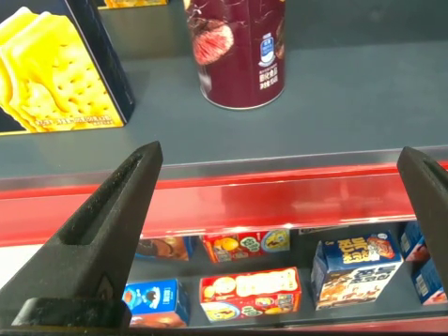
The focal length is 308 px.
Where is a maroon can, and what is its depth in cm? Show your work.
Location: (236, 52)
Edges: (194, 54), (285, 54)
Apparent size = 285 - 194 = 91 px
True size ≈ 6.4 cm
Distance from the camera = focal length * true size / apparent size = 308 * 6.4 / 91 = 21.7 cm
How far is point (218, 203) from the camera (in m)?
0.21
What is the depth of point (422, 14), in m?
0.30
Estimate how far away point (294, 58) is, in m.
0.27
